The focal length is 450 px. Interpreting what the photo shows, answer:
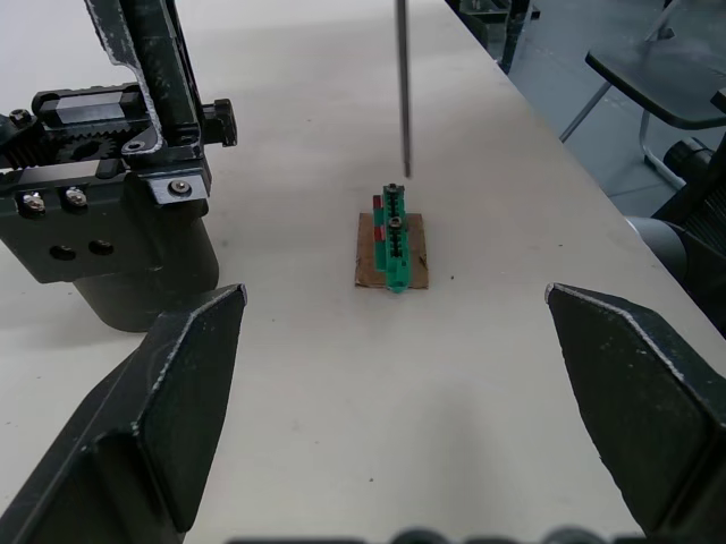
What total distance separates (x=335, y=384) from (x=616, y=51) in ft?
4.04

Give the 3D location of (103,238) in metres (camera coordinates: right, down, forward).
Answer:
(-0.067, -0.008, 0.115)

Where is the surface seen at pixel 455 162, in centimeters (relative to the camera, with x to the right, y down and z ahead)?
(4.5, -5.3, 22.0)

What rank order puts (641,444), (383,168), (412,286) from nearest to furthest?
(641,444) < (412,286) < (383,168)

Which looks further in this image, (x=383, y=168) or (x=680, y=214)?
(x=680, y=214)

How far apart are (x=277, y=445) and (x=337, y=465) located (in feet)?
0.06

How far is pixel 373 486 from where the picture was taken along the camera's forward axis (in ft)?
0.40

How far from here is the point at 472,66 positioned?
0.947 ft

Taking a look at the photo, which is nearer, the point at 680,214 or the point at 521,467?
the point at 521,467

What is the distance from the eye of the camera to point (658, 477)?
65 mm

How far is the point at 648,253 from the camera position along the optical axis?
0.582 ft

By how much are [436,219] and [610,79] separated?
105.1 centimetres

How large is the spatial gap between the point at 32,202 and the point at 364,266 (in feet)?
0.35

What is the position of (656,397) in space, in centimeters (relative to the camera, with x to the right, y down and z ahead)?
(4.4, 1.9, 6.6)

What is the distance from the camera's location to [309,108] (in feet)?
0.84

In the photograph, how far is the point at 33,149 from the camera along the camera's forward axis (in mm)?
130

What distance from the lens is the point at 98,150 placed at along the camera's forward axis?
0.13 meters

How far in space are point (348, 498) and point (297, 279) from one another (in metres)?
0.08

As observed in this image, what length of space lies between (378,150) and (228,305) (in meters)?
0.16

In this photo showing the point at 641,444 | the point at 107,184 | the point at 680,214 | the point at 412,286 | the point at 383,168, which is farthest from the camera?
the point at 680,214

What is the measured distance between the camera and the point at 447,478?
12.4 cm

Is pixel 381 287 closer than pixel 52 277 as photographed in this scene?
No

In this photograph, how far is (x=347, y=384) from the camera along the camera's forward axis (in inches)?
5.66
